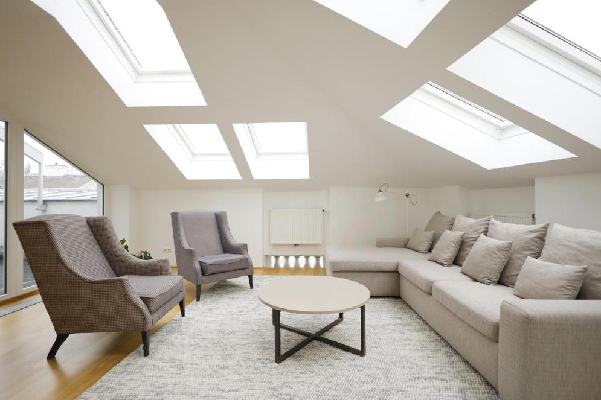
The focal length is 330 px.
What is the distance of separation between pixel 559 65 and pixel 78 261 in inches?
151

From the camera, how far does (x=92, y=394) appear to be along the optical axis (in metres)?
1.89

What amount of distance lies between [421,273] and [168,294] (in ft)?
7.37

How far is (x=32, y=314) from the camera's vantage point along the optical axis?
3.31 meters

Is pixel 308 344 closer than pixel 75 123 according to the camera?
Yes

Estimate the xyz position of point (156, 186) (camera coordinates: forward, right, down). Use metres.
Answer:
(5.49, -2.42, -0.22)

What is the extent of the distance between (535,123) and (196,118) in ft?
10.8

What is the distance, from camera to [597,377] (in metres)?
1.62

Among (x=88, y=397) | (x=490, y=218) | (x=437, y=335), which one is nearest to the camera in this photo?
(x=88, y=397)

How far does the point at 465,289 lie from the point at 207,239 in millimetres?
3139

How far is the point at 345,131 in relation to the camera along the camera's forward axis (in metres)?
4.06

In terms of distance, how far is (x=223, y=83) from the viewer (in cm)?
320

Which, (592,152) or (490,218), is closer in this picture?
(592,152)

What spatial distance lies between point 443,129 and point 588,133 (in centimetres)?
144

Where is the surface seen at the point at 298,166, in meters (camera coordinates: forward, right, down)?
(5.23, -0.04, -0.53)

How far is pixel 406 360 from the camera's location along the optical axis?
7.40 ft

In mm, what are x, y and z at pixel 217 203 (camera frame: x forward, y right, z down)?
(5567, -1412, 62)

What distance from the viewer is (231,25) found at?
2.64 meters

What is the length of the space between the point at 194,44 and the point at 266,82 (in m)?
0.71

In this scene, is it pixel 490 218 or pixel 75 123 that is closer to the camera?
pixel 490 218

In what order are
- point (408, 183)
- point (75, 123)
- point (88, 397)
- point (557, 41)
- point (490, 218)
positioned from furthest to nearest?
point (408, 183) → point (75, 123) → point (490, 218) → point (557, 41) → point (88, 397)

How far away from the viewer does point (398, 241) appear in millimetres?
4608

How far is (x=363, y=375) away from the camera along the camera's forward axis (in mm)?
2065
